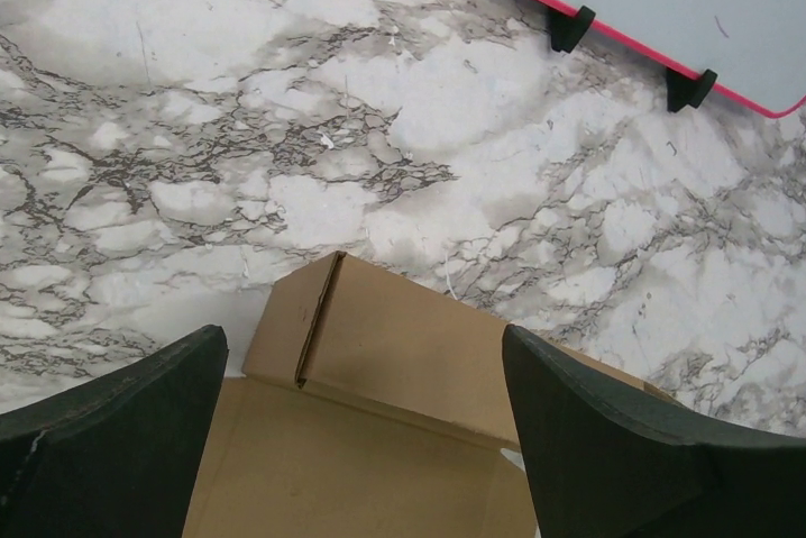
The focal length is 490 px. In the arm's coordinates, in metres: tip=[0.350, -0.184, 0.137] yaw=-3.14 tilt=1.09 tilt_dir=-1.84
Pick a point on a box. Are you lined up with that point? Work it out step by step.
Box: at (363, 426)
Going straight down, the gripper lands at: (330, 337)
Error right in the image ≈ 0.057 m
Error up in the image ≈ -0.046 m
Image right, in the arm's axes = (cos(yaw), sin(yaw)) = (cos(-3.14), sin(-3.14)) = (-1.000, -0.002)
Image up, in the arm's axes = (-sin(yaw), cos(yaw)) = (0.002, -1.000)
Move = error right × image right + error up × image up = 0.057 × (-1.000, -0.002) + (-0.046) × (0.002, -1.000) = (-0.057, 0.046) m
Target = tip + move = (0.350, -0.184) + (-0.057, 0.046) = (0.293, -0.138) m
Length of the move = √((-0.057)² + 0.046²) = 0.073 m
Lined up (within 0.02 m)? 0.073 ≥ 0.02, so no
